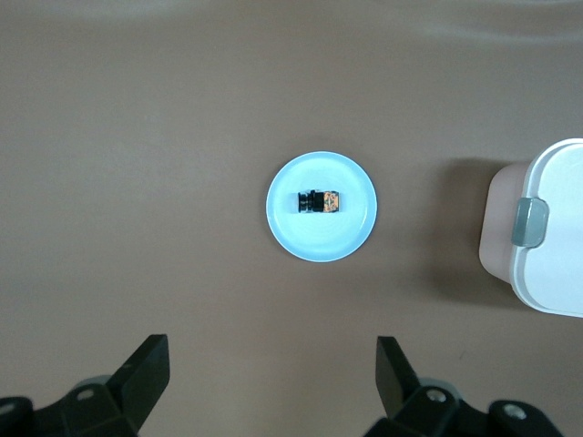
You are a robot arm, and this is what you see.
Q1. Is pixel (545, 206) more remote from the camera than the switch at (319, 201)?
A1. no

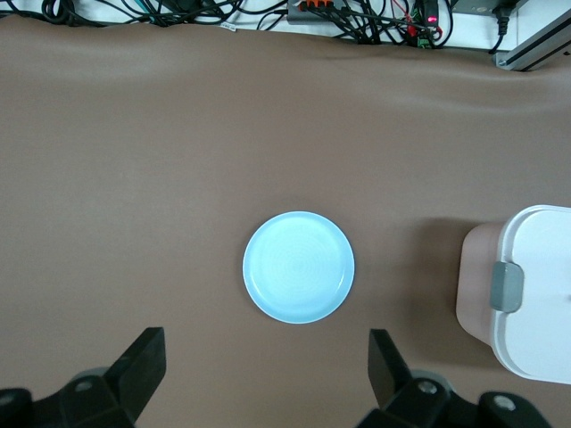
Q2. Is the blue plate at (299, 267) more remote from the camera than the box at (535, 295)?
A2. yes

